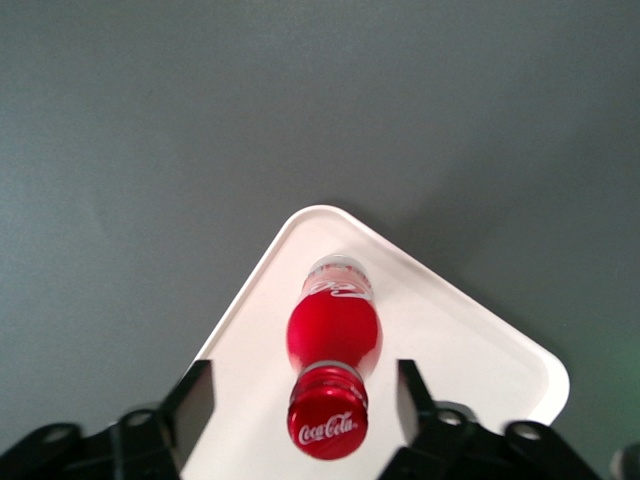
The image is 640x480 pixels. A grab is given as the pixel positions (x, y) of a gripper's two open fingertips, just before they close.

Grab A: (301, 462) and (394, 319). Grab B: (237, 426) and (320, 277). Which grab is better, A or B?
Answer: A

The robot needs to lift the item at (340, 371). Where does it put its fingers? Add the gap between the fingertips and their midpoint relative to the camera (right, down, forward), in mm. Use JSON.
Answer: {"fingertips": [[269, 381], [388, 385]], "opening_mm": 53, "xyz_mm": [2, 63, 169]}

